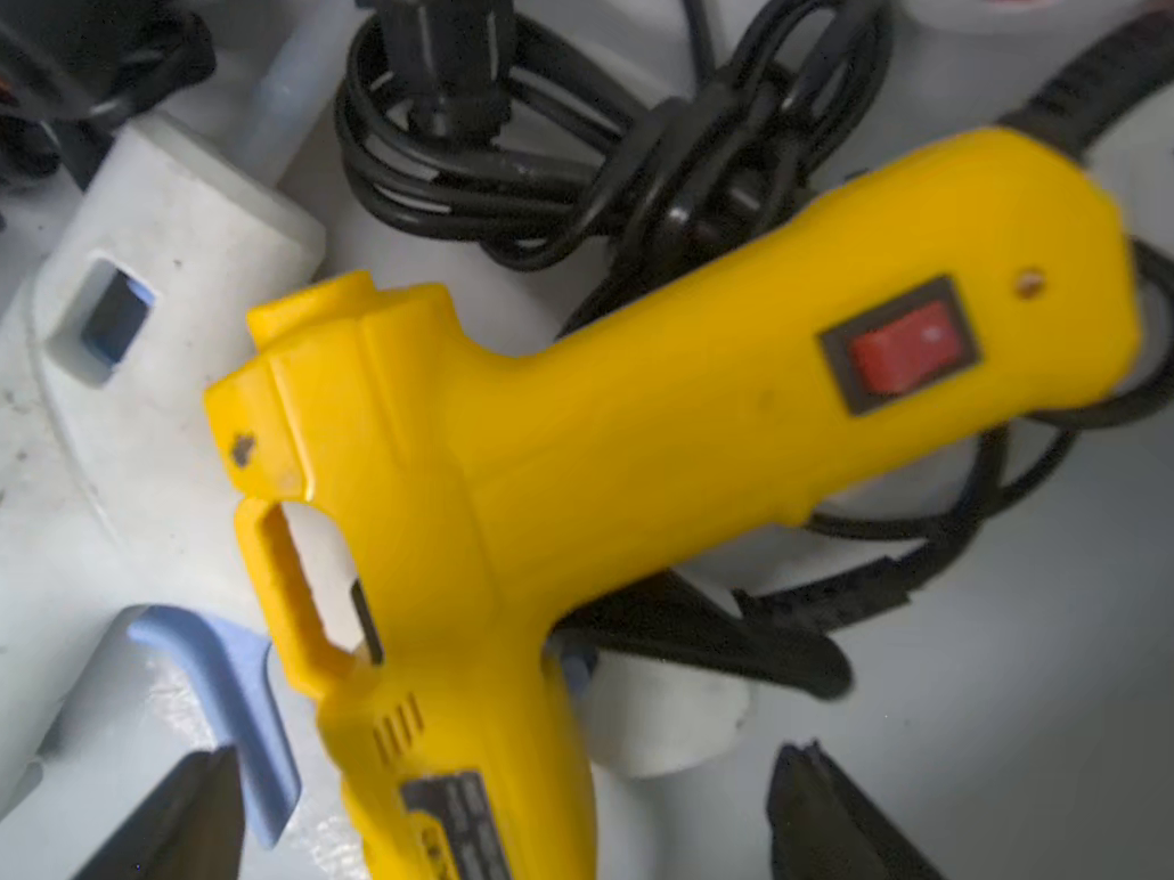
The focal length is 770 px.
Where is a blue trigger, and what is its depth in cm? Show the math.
Pixel: (218, 650)
Endpoints: (182, 610), (299, 797)
Span in pixels = √((299 - 182)² + (797 - 610)²) = 221 px
Physical span ≈ 4.1 cm
Depth = focal length × physical span / span in pixels = 770 × 4.1 / 221 = 14.3 cm
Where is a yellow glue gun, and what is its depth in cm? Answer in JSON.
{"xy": [932, 308], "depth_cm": 8.6}
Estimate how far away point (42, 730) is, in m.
0.15
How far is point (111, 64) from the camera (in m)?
0.11
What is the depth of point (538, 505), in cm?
9.7
